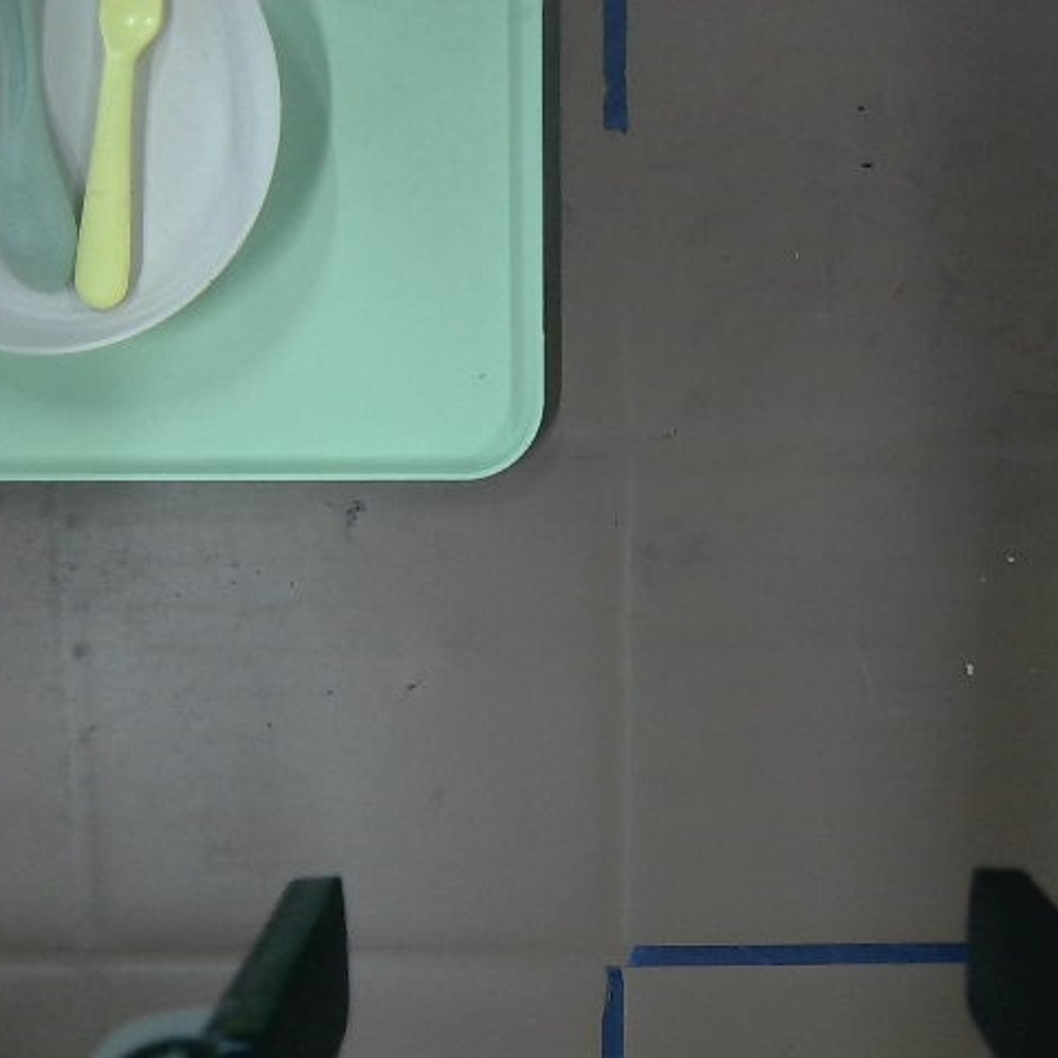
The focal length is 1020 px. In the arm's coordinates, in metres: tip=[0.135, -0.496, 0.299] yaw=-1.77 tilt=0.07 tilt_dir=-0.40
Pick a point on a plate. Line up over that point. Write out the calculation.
Plate: pixel (210, 93)
Where the gripper would land: (599, 641)
Error right in the picture ≈ -0.158 m
Error up in the picture ≈ 0.235 m
Picture right, in the arm's axes = (cos(yaw), sin(yaw)) = (cos(-1.77), sin(-1.77)) = (-0.198, -0.980)
Picture up, in the arm's axes = (-sin(yaw), cos(yaw)) = (0.980, -0.198)
Move = error right × picture right + error up × picture up = -0.158 × (-0.198, -0.980) + 0.235 × (0.980, -0.198) = (0.262, 0.108) m
Target = tip + move = (0.135, -0.496) + (0.262, 0.108) = (0.397, -0.388) m
Length of the move = √(0.262² + 0.108²) = 0.283 m
Lined up before the move (within 0.02 m)? 0.283 ≥ 0.02, so no
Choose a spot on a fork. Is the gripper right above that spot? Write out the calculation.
Fork: pixel (109, 214)
Where the gripper would land: (599, 641)
Error right in the picture ≈ -0.200 m
Error up in the picture ≈ 0.185 m
Picture right, in the arm's axes = (cos(yaw), sin(yaw)) = (cos(-1.77), sin(-1.77)) = (-0.198, -0.980)
Picture up, in the arm's axes = (-sin(yaw), cos(yaw)) = (0.980, -0.198)
Move = error right × picture right + error up × picture up = -0.200 × (-0.198, -0.980) + 0.185 × (0.980, -0.198) = (0.221, 0.159) m
Target = tip + move = (0.135, -0.496) + (0.221, 0.159) = (0.356, -0.337) m
Length of the move = √(0.221² + 0.159²) = 0.272 m
Lined up (within 0.02 m)? 0.272 ≥ 0.02, so no
